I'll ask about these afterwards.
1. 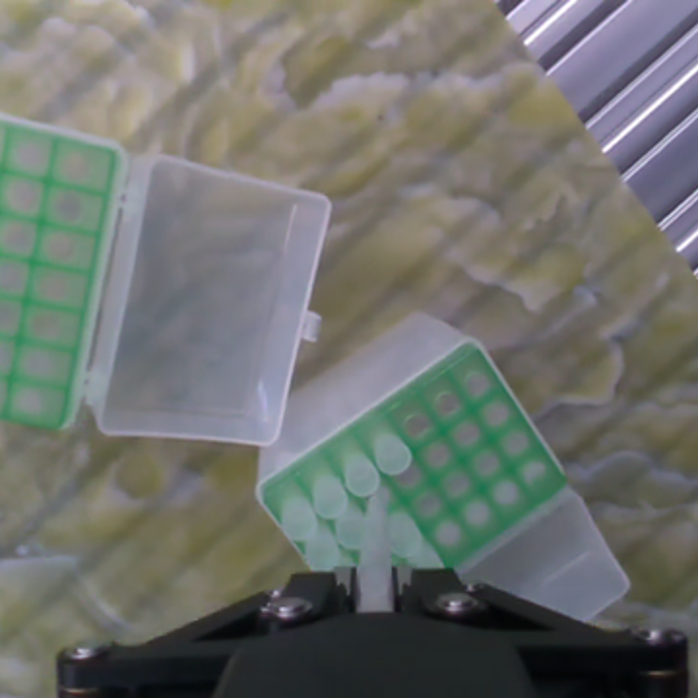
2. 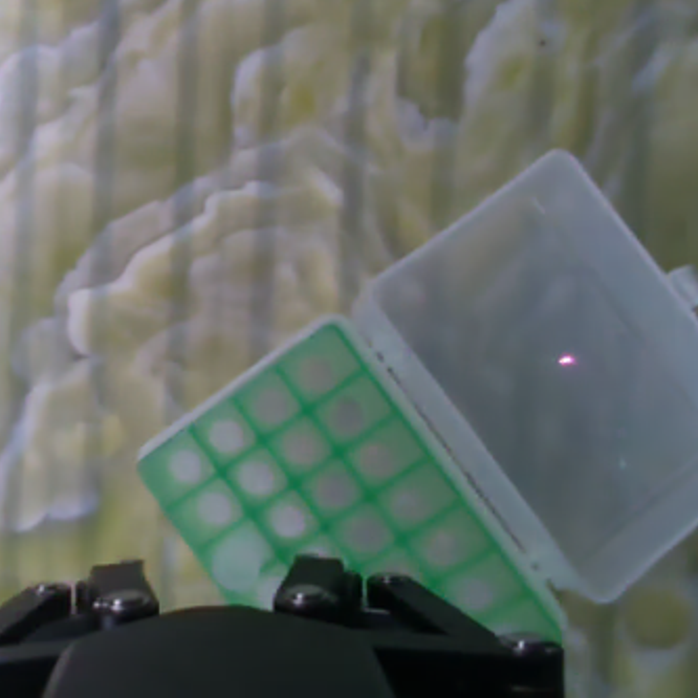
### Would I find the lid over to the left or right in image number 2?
right

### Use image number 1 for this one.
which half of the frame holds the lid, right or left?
left

